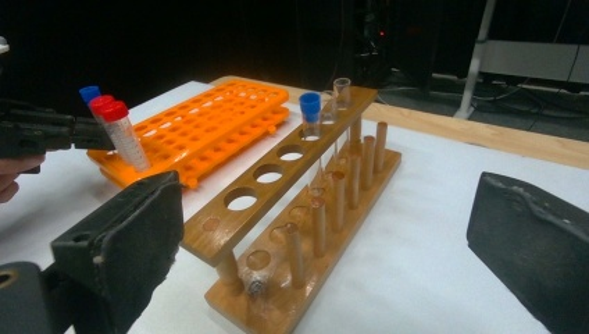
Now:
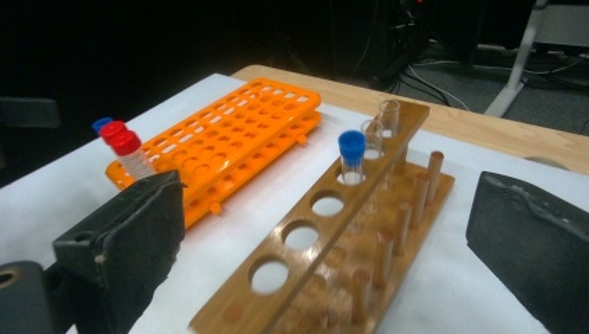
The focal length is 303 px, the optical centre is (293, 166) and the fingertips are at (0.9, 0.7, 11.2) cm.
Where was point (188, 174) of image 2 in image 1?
[166, 152]
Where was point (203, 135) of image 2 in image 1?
[181, 123]
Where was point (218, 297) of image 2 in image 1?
[199, 214]
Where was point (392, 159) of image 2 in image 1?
[344, 123]
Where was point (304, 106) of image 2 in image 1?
[274, 101]
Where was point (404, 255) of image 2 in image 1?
[358, 209]
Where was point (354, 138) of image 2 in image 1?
[312, 97]
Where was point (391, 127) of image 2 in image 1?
[344, 105]
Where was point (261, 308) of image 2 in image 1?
[236, 218]
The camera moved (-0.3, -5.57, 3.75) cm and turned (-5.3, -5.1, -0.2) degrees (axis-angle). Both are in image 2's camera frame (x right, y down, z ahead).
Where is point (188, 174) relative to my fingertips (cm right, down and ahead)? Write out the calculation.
Match in image 1: (166, 152)
Lens distortion: small
With the camera's turn undone = (166, 152) rotated by (5.3, 5.1, 0.2) degrees = (196, 124)
Parallax in y = 124 - 174 = -50 px
Pixels from centre = 124 - 166 = -42 px
Depth = (focal length * move down - pixels from centre * move ahead) / parallax = (303 * (-5.57) - (-42) * 3.75) / (-50) = (-1687.71 - (-157.5)) / (-50) = -1530.21 / (-50) = 30.6 cm
Right of the camera = (x - centre x) * depth / focal length = (188 - 293) * 30.6 / 303 = -10.6 cm
Down from the camera = (y - centre y) * depth / focal length = (174 - 166) * 30.6 / 303 = 0.8 cm
From the fingertips = (right, down, depth) - fingertips = (-10.6, 0.8, 30.6) - (0.9, 0.7, 11.2) = (-11.5, 0.1, 19.4) cm
If I closed now, would that point be between the fingertips? no
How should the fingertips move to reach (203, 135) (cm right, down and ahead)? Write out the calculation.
Match in image 1: (181, 123)
Lens distortion: small
With the camera's turn undone = (181, 123) rotated by (5.3, 5.1, 0.2) degrees = (209, 95)
Parallax in y = 95 - 135 = -40 px
Pixels from centre = 95 - 166 = -71 px
Depth = (focal length * move down - pixels from centre * move ahead) / parallax = (303 * (-5.57) - (-71) * 3.75) / (-40) = (-1687.71 - (-266.25)) / (-40) = -1421.46 / (-40) = 35.5 cm
Right of the camera = (x - centre x) * depth / focal length = (203 - 293) * 35.5 / 303 = -10.5 cm
Down from the camera = (y - centre y) * depth / focal length = (135 - 166) * 35.5 / 303 = -3.6 cm
From the fingertips = (right, down, depth) - fingertips = (-10.5, -3.6, 35.5) - (0.9, 0.7, 11.2) = (-11.4, -4.3, 24.3) cm
If I closed now, would that point be between the fingertips? no
